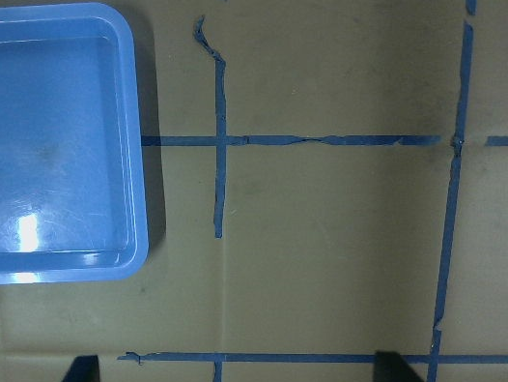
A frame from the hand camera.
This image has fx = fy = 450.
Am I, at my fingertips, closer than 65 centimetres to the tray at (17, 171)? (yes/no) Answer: yes
